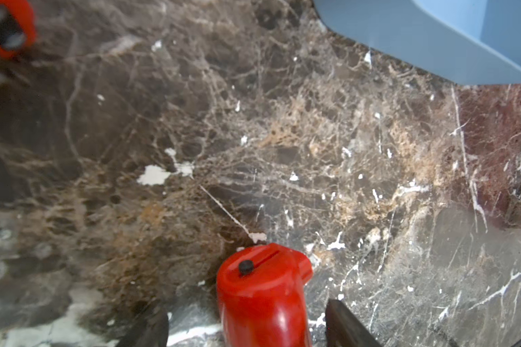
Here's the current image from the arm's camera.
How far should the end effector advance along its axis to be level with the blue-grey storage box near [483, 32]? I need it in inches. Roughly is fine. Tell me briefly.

The approach-axis offset between the TCP and the blue-grey storage box near [483, 32] is 6 inches.

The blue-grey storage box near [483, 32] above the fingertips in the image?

Yes.

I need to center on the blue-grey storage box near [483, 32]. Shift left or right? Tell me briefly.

To center on the blue-grey storage box near [483, 32], the arm must translate right.

